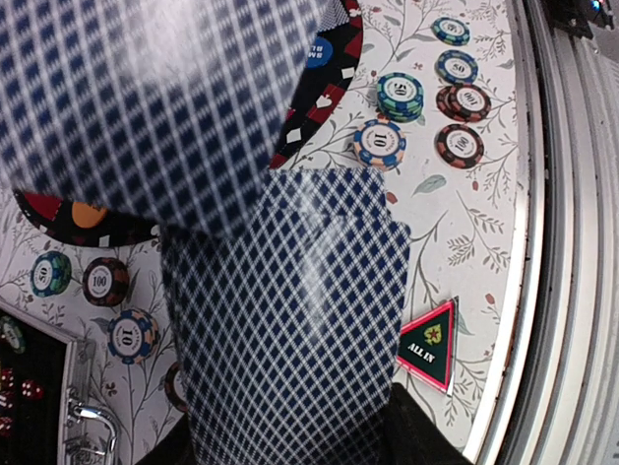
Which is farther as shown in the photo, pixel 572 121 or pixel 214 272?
pixel 572 121

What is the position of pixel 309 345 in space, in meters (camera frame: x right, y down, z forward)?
(0.000, 0.025, 0.071)

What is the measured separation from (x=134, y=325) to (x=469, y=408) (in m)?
0.24

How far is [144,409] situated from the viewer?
0.690 ft

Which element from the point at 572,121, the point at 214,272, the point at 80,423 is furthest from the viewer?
the point at 572,121

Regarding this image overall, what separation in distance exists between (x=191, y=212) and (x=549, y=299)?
271 mm

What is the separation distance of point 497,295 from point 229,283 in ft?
0.70

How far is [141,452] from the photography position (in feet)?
0.65

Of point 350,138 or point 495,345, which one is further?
point 350,138

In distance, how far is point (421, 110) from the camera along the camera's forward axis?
25.9cm

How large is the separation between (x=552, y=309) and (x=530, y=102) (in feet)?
0.67

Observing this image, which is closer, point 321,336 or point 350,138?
point 321,336

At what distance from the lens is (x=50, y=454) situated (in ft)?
0.61

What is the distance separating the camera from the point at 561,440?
169mm

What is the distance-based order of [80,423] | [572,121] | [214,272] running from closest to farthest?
1. [214,272]
2. [80,423]
3. [572,121]

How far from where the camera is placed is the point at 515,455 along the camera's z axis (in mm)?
177

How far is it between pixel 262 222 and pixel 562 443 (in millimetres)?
277

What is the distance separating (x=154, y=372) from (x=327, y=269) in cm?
21.4

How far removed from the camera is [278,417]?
72mm

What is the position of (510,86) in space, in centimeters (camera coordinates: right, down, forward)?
(19.5, -14.0, 26.4)

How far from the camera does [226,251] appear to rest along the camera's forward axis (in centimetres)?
6.4

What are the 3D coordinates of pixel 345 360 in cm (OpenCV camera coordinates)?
(0.9, 3.0, 7.5)

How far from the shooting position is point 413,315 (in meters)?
0.21
